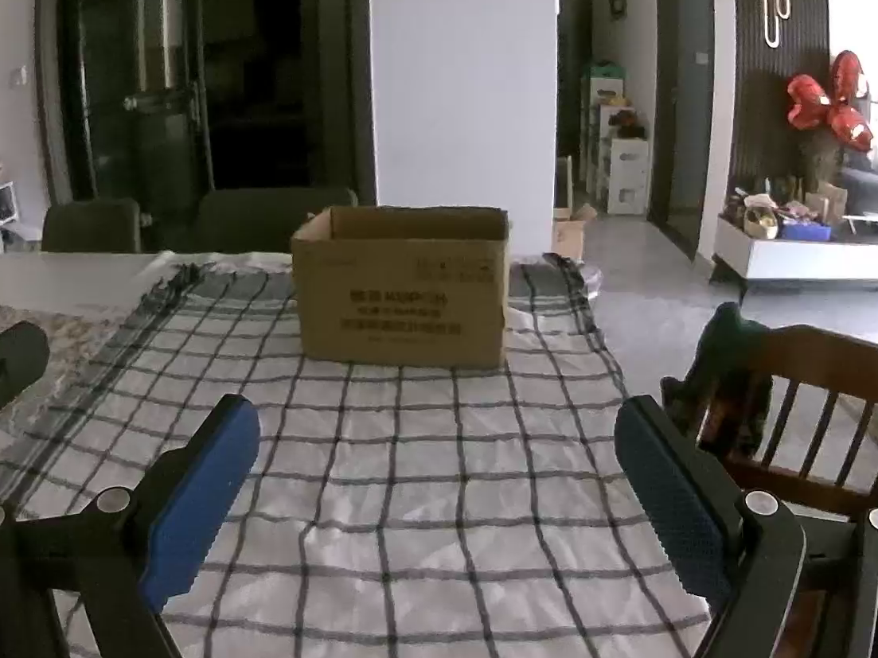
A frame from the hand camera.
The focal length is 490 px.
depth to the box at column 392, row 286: 0.507 metres
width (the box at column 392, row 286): 0.227 metres
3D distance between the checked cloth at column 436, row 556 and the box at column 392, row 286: 0.276 metres
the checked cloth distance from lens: 0.308 metres
